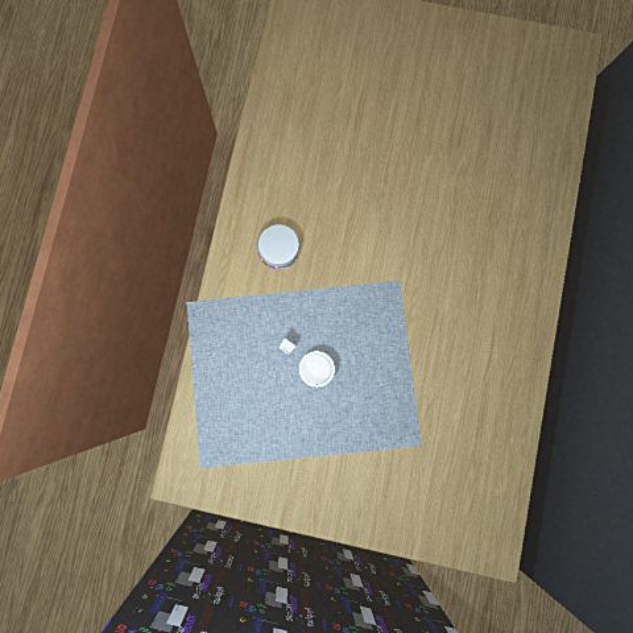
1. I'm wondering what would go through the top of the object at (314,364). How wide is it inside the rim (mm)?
57
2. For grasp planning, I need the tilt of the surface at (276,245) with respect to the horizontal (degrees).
0
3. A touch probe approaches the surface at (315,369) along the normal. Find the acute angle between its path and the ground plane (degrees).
90
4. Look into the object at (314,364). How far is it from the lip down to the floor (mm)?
46
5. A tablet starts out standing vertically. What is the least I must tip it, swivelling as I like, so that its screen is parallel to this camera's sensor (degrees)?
83
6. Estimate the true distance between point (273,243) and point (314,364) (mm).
247
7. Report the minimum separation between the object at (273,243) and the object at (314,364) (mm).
174
